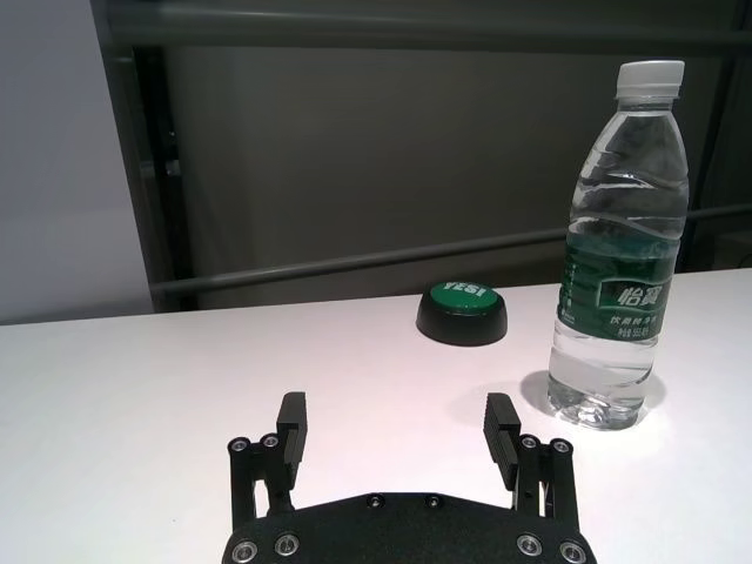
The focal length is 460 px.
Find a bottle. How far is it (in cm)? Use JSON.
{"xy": [628, 216], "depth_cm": 25.7}
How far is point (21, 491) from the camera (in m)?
0.258
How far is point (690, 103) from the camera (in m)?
1.102
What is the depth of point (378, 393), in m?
0.345
